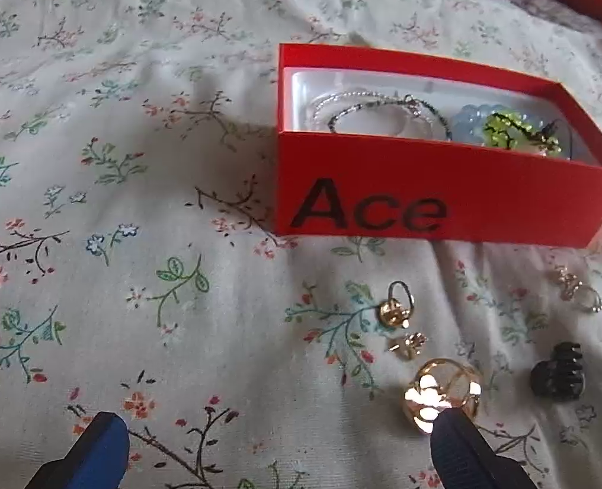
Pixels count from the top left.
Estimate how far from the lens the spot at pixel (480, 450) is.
The depth is 82 millimeters.
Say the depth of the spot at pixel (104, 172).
213 millimeters or so.
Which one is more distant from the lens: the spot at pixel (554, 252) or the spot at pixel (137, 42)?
The spot at pixel (137, 42), it's more distant.
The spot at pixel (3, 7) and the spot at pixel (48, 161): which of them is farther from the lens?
The spot at pixel (3, 7) is farther.
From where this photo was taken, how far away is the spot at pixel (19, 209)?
Around 187 millimeters.
